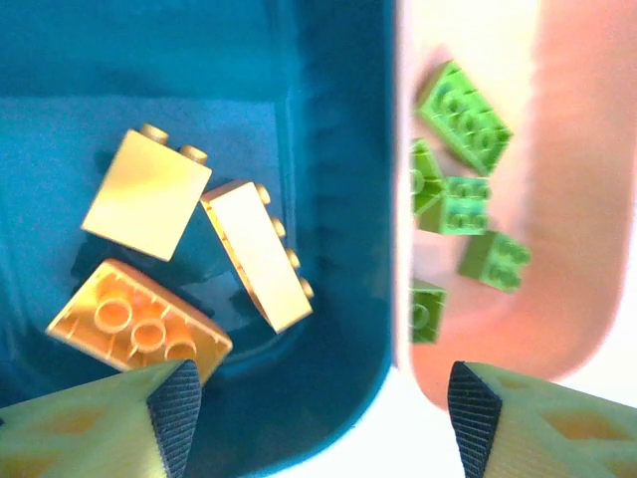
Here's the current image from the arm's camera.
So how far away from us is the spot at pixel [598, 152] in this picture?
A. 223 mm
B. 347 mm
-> A
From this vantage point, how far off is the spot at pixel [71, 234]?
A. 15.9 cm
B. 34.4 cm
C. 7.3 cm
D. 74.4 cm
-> A
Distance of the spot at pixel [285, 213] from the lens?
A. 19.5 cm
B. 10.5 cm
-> A
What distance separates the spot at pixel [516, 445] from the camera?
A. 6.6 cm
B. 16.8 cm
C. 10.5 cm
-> A
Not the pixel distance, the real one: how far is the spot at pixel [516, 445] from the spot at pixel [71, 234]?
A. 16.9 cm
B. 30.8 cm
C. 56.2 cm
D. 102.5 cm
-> A
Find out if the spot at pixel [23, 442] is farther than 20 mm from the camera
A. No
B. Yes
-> B
